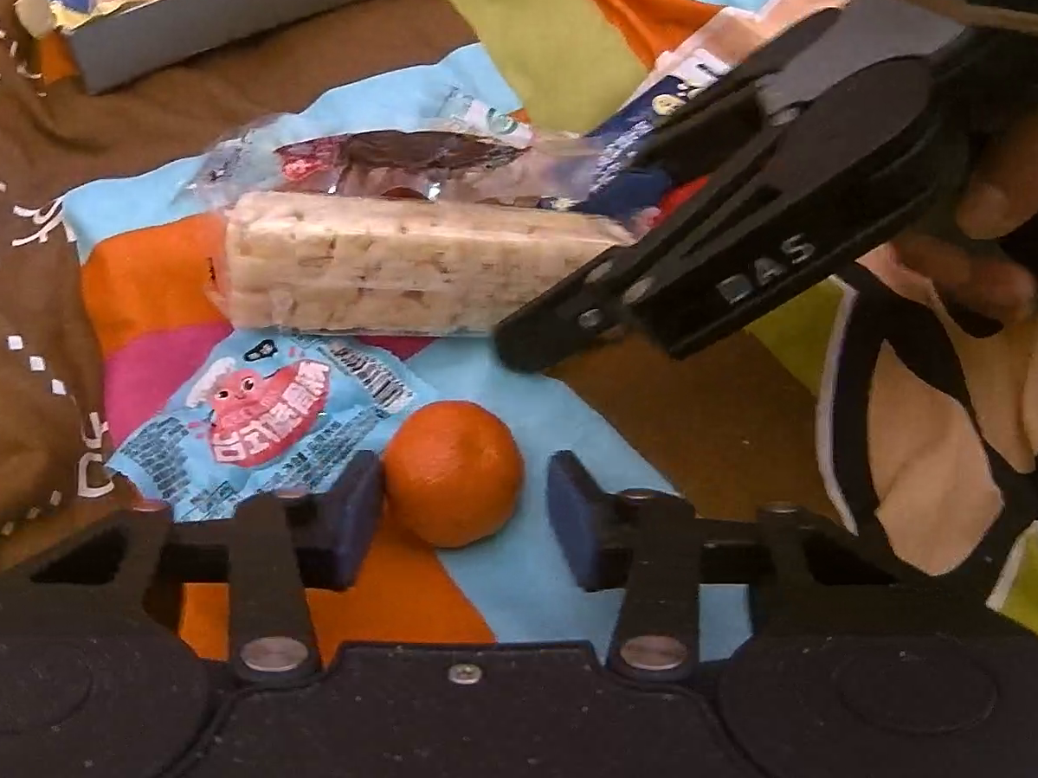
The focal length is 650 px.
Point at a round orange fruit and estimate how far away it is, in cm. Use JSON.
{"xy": [450, 466], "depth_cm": 14.7}
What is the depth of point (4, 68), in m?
0.219
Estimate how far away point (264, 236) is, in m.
0.178
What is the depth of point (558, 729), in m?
0.050
